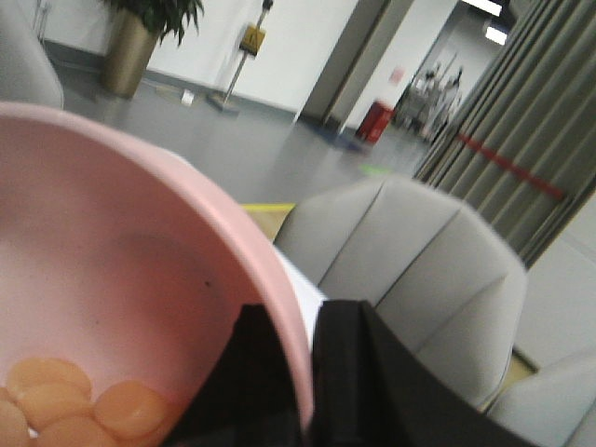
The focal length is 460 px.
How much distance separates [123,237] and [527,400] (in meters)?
0.766

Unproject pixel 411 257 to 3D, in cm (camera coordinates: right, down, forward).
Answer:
(23.7, 9.1, 93.9)

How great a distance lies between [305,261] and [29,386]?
0.805m

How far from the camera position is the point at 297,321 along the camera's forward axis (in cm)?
9.6

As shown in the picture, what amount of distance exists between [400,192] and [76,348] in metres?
0.852

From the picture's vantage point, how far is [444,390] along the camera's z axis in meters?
0.077

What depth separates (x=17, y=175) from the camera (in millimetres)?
123

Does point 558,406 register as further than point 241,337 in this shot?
Yes

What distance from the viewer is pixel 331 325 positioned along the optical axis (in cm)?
10.2

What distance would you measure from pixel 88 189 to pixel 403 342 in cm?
85.2

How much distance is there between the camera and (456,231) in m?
0.913

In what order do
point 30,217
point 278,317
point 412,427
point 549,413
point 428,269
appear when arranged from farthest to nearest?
point 428,269
point 549,413
point 30,217
point 278,317
point 412,427

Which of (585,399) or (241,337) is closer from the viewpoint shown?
(241,337)

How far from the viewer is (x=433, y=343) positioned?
2.775 ft

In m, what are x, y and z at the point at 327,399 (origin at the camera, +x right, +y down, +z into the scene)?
(0.006, 0.033, 0.081)

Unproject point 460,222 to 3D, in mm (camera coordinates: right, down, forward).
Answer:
(331, 19, 922)

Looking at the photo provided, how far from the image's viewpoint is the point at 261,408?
7.4cm

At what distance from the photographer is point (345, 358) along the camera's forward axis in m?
0.091

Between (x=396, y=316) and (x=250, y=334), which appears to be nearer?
(x=250, y=334)

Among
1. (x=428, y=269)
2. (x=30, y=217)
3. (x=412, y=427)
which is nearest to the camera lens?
(x=412, y=427)

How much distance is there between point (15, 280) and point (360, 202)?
2.734 ft

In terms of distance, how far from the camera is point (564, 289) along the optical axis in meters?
2.683

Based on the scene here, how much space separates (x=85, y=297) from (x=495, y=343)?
0.755m
